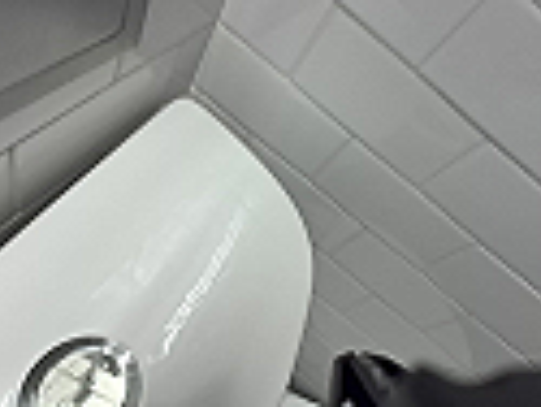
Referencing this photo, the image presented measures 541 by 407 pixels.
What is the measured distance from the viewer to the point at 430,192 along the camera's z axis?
1.122 feet

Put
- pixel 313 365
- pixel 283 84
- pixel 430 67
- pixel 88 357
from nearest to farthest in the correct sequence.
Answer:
pixel 88 357 → pixel 430 67 → pixel 283 84 → pixel 313 365

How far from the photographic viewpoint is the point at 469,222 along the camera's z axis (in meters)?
0.341

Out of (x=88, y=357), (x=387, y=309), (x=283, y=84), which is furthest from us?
(x=387, y=309)

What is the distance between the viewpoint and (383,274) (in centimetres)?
43.6

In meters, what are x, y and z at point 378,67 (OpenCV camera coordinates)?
(0.084, -0.106, 0.300)

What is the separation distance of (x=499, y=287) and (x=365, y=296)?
15.5 cm

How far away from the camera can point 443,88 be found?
28.6 cm

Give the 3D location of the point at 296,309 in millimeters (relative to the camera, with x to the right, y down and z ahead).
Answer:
(20, 79, 287)

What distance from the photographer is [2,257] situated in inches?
8.80

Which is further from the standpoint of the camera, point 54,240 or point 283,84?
point 283,84

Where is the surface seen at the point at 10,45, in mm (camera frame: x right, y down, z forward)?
(-115, -70, 178)

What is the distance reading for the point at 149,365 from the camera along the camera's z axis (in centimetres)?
22.6

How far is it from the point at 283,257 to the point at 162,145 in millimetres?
130

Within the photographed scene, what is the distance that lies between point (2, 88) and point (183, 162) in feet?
0.447

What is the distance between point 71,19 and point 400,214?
303mm

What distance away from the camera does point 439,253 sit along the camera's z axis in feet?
1.238

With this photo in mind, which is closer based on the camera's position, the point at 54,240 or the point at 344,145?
the point at 54,240

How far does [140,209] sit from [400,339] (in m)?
0.383

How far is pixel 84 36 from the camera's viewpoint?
0.709 ft

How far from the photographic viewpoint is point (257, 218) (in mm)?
313

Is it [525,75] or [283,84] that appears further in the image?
[283,84]

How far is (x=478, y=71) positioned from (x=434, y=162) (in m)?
0.080
